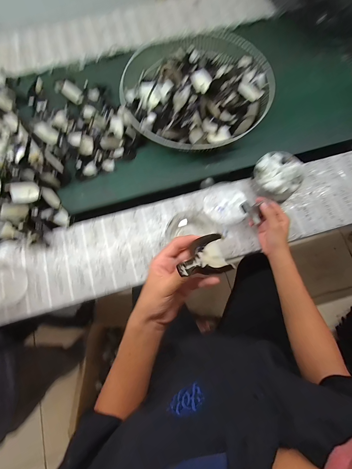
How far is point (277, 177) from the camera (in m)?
0.512
